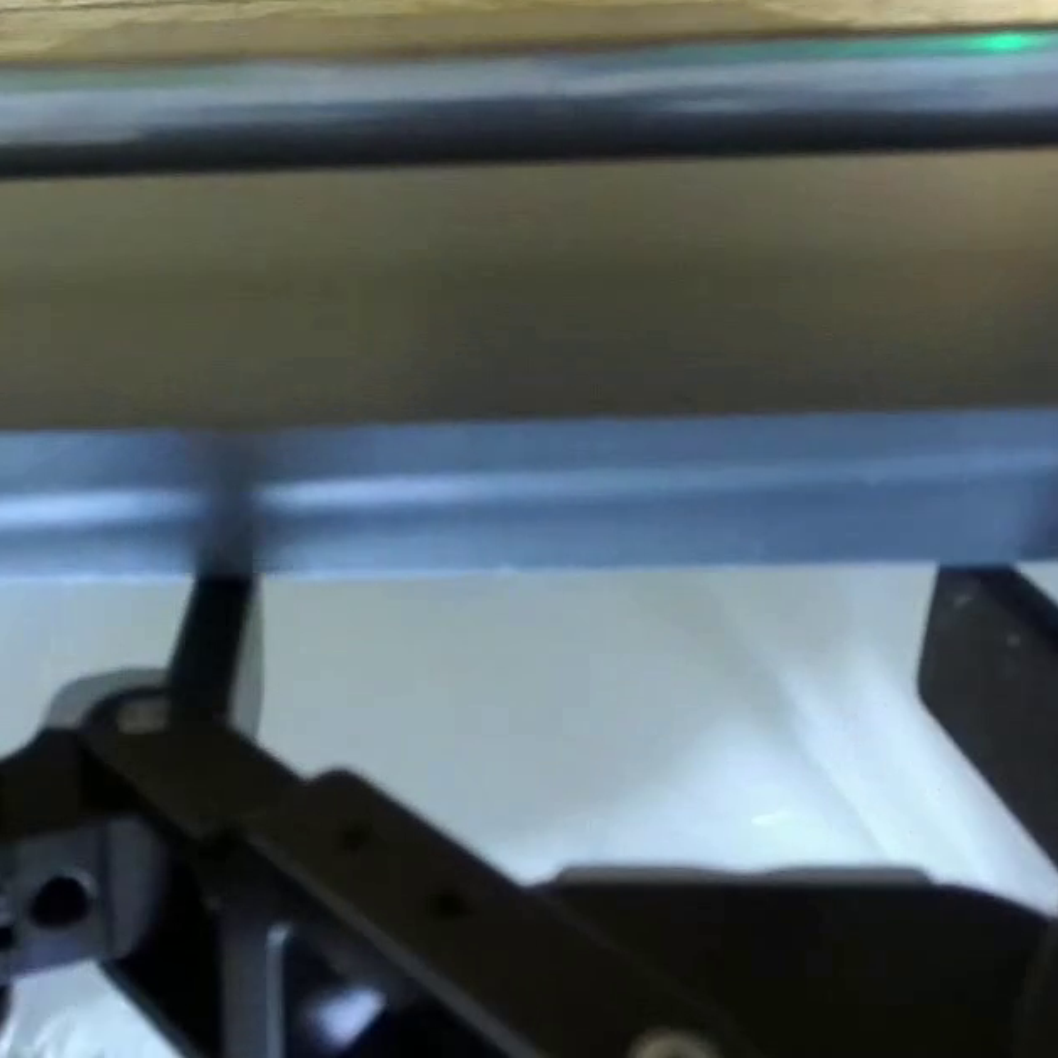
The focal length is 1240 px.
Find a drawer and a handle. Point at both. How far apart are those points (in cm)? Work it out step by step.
Drawer: pixel (349, 349), depth ≈ 15.4 cm
Handle: pixel (349, 115), depth ≈ 16.1 cm
Offset across the image ≈ 3.1 cm
Depth offset = 16.1 − 15.4 = 0.7 cm
Total distance = √(offset across the image² + depth offset²) = √(3.1² + 0.7²) = 3.2 cm
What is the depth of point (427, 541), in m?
0.141
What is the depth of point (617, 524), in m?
0.139
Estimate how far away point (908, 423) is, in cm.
13.3
